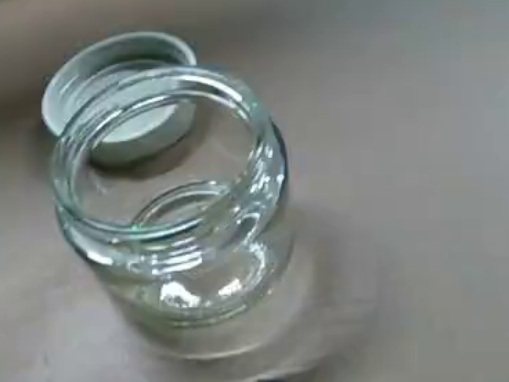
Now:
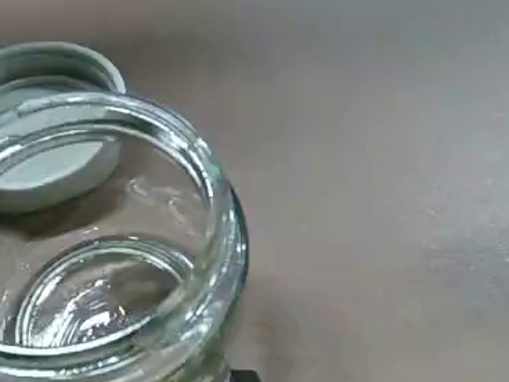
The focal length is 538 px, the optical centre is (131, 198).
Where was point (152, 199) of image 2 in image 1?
[221, 150]
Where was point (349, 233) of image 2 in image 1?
[391, 163]
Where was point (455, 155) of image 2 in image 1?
[491, 93]
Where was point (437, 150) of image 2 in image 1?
[475, 90]
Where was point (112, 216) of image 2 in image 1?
[193, 165]
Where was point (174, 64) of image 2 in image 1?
[243, 40]
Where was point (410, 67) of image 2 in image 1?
[454, 21]
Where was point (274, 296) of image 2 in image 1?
[326, 215]
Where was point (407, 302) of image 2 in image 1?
[439, 213]
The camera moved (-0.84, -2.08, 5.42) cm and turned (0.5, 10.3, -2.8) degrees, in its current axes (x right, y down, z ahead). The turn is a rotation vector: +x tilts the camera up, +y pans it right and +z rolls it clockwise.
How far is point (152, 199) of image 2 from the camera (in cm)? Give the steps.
In image 1: (221, 150)
Lens distortion: small
Corrected for the turn = (221, 150) rotated by (-0.5, -10.3, 2.8) degrees = (126, 157)
Shift in y = 157 - 199 = -42 px
Pixels from centre = 157 - 198 = -41 px
Depth = (focal length * move down - pixels from centre * move ahead) / shift = (538 * (-2.08) - (-41) * 5.42) / (-42) = (-1119.04 - (-222.22)) / (-42) = -896.82 / (-42) = 21.4 cm
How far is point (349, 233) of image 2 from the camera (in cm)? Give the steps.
In image 1: (391, 163)
Lens distortion: small
Corrected for the turn = (391, 163) rotated by (-0.5, -10.3, 2.8) degrees = (281, 180)
Shift in x = 281 - 349 = -68 px
Pixels from centre = 281 - 131 = 150 px
Depth = (focal length * move right - pixels from centre * move ahead) / shift = (538 * (-0.84) - 150 * 5.42) / (-68) = (-451.92 - 813) / (-68) = -1264.92 / (-68) = 18.6 cm
